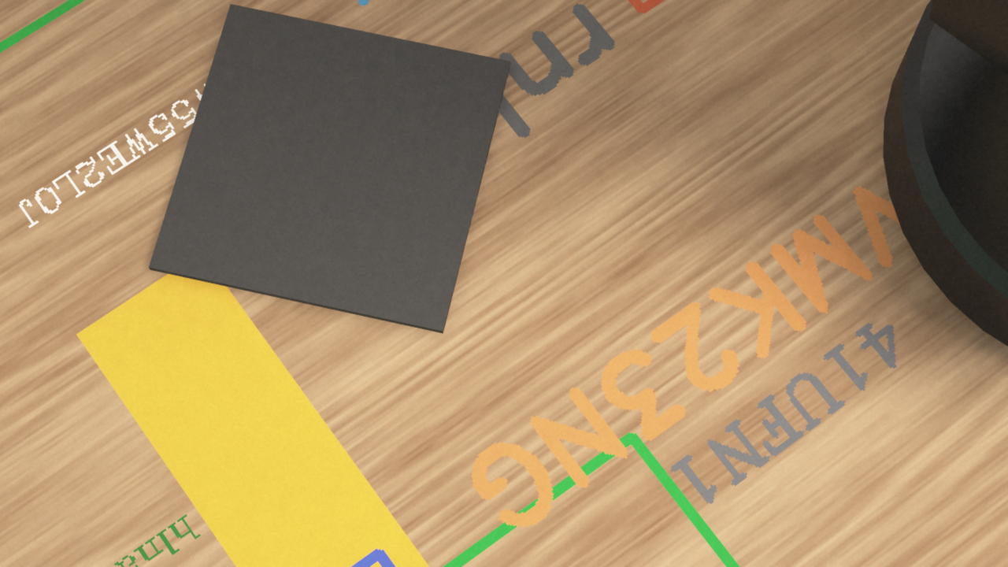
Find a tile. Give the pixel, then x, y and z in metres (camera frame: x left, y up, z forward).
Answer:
[333,168], at (0.049, 0.033, 0.537)

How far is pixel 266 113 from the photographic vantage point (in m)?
0.54

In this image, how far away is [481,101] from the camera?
1.784 ft

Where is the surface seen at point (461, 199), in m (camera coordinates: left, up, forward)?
(0.012, 0.024, 0.533)

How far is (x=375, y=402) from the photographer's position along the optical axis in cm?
51.6

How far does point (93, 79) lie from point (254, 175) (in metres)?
0.06

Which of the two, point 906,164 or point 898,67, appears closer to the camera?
point 906,164

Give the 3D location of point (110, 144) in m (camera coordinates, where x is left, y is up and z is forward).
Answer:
(0.115, 0.041, 0.542)

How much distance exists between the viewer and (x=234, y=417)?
514 millimetres

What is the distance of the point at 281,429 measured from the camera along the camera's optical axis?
1.683ft

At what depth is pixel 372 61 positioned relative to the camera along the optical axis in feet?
1.80

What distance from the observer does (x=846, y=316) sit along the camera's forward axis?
52.4 centimetres

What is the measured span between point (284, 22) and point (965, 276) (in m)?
0.21

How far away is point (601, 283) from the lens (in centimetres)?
52.7

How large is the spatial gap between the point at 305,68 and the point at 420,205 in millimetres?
56

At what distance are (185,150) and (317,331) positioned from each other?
0.07 metres

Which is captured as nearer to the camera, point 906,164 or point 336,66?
point 906,164

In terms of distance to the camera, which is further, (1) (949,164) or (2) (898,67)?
(2) (898,67)
